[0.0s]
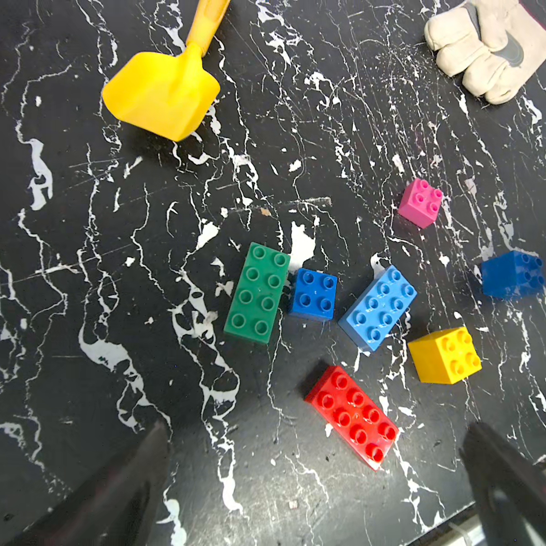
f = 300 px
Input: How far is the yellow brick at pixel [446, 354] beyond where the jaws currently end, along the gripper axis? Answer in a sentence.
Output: It's 11.4cm.
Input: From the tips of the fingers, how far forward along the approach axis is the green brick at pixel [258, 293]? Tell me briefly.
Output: Approx. 12.2cm.
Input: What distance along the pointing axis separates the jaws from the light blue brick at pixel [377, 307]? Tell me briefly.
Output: 13.7cm from the fingertips.
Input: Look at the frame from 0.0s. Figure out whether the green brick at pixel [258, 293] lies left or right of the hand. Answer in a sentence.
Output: The answer is left.
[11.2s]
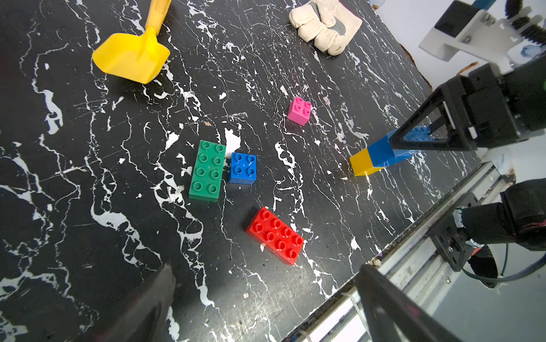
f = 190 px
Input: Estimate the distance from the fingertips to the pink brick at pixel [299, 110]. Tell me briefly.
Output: Around 24.9cm, I'd say.
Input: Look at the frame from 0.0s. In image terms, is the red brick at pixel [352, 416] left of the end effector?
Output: No.
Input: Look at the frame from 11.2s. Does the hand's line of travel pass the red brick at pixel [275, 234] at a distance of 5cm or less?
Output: No.
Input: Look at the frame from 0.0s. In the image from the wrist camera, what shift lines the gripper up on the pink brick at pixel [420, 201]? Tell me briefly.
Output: 9.5cm to the right and 1.1cm up, then it's aligned.
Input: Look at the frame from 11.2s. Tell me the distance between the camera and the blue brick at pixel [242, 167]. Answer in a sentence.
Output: Its depth is about 23.3cm.
